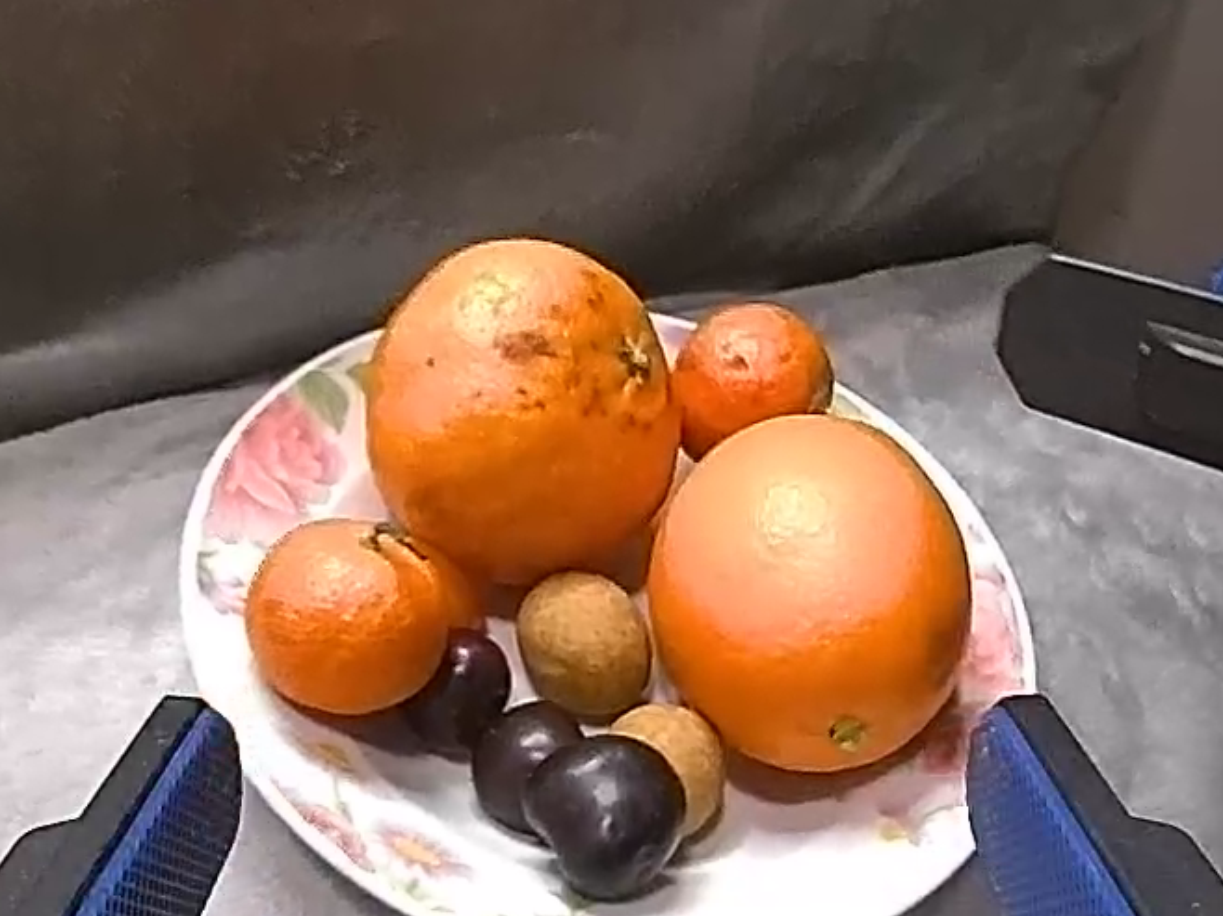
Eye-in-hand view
**Would the plate at (796, 870) be cut away before the middle if you cropped the photo bit by bit from its left side?**
no

**Rotate the picture 90 degrees anticlockwise: which edge, top or bottom, is the plate at (796, 870) now closer to?**
top

